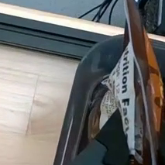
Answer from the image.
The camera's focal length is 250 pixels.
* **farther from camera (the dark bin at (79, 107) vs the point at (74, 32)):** the point at (74, 32)
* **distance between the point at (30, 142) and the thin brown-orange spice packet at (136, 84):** 5.1 inches
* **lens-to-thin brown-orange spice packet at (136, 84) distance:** 3.3 inches
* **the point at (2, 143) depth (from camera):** 7.6 inches
